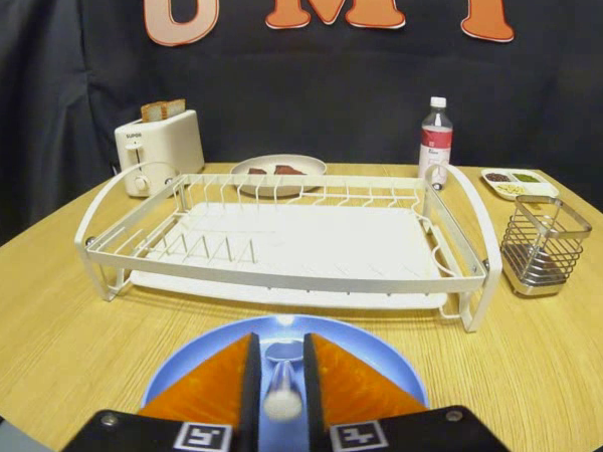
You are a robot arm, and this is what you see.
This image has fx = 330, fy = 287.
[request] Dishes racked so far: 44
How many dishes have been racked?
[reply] 44 dishes
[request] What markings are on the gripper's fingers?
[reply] Each finger has a black-and-white square marker on it.
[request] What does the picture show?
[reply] A gripper with orange fingers is over a blue plate on a wooden table, with a white dish rack, a toaster and other kitchen items behind it.
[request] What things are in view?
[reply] Dish rack, plates, toaster with bread, bottle, wire basket, divided dish, gripper
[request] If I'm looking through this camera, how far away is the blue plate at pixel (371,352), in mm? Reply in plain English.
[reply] Close to 240 millimeters.
